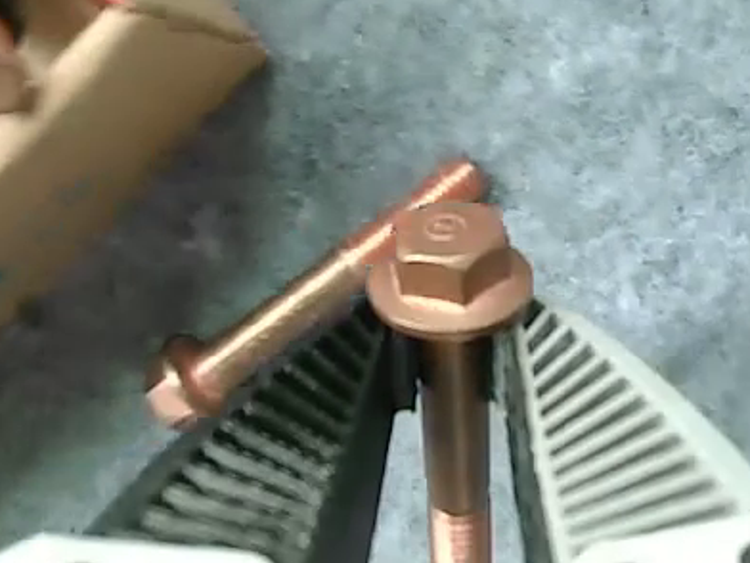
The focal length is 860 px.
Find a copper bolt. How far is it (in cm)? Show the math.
Pixel: (194, 374)
Opposite edges: (154, 409), (458, 159)
Span in pixels = √((458 - 154)² + (409 - 159)²) = 394 px
Real span ≈ 7.2 cm
Depth = focal length × real span / span in pixels = 860 × 7.2 / 394 = 15.7 cm
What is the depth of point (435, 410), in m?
0.122
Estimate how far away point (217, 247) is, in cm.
17.0
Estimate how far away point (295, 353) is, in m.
0.110
